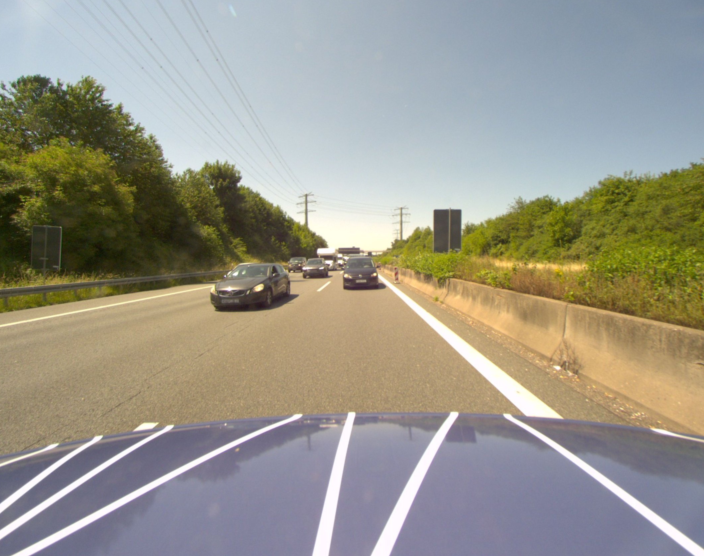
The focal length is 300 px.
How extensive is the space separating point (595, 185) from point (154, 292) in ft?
191

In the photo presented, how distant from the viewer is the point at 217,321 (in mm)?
8681

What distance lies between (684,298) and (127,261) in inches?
1127

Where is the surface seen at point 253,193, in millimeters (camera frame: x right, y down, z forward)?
(-22323, -19072, 67611)

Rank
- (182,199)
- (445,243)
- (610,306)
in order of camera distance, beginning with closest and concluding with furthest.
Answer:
(610,306), (445,243), (182,199)

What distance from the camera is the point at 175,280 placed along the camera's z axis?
69.6ft

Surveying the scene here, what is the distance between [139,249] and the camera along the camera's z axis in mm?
25549

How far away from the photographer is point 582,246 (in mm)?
34649

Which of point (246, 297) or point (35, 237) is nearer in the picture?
point (246, 297)

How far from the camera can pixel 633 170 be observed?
108ft

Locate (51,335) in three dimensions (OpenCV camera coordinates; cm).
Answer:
(-728, 138, 745)

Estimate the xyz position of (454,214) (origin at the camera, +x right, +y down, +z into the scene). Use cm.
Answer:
(467, -290, 1362)

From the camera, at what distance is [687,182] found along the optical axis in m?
27.6

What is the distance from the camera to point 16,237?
638 inches

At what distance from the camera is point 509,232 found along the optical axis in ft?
182

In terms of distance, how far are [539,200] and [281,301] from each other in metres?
51.1

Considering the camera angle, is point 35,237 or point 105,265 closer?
point 35,237

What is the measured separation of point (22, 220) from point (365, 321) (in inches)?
768

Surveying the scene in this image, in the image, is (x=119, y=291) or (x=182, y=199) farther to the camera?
(x=182, y=199)

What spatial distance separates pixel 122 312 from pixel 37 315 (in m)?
2.83

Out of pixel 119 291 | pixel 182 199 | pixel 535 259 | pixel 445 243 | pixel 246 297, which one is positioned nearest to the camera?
pixel 246 297

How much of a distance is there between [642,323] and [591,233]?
38.2 m

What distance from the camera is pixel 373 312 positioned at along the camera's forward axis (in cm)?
927
